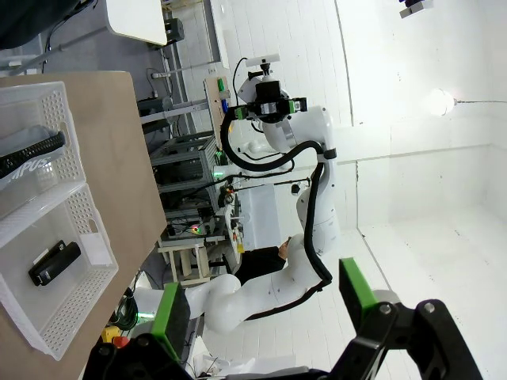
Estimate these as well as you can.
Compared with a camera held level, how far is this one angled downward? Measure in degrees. ~5°
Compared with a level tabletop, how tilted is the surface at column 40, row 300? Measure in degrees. ~1°
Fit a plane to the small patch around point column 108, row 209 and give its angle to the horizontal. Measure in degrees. ~0°
